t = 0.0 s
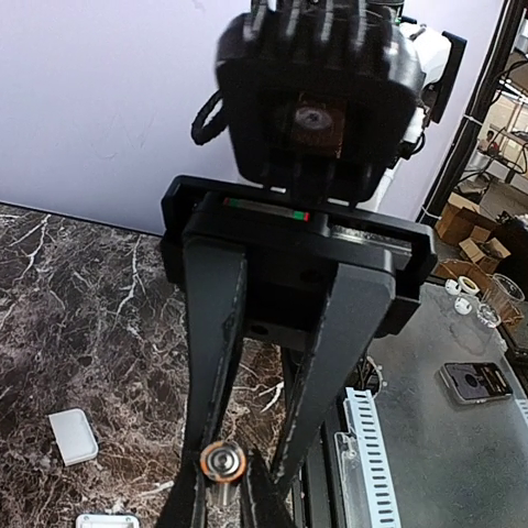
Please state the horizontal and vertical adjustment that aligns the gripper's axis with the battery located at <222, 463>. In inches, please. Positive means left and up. 0.0, 0.5
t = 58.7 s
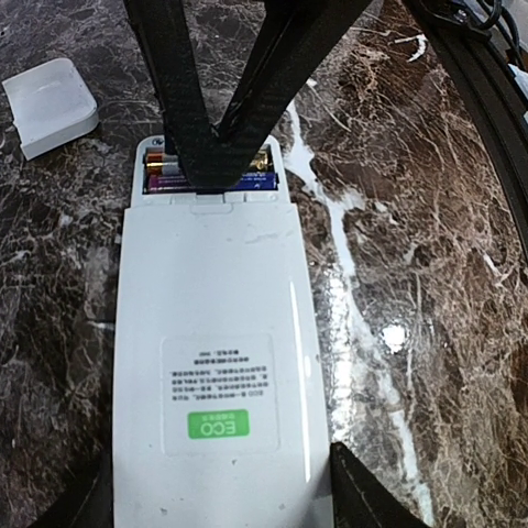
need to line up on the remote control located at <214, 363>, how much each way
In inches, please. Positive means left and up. 0.1, 1.0
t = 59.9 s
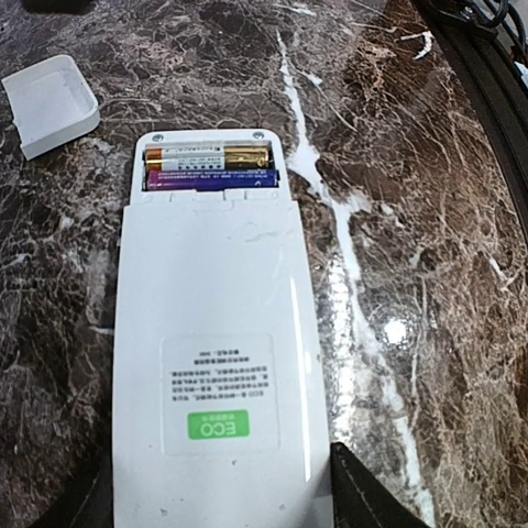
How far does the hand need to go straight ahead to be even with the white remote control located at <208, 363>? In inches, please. 0.5
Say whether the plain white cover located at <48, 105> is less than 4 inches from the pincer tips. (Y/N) N
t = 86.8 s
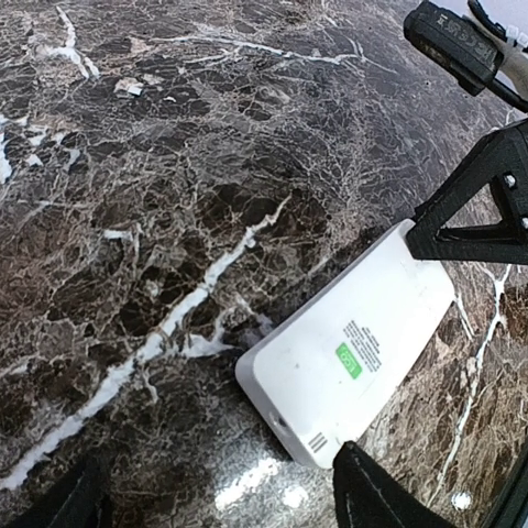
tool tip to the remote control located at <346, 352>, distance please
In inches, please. 2.8
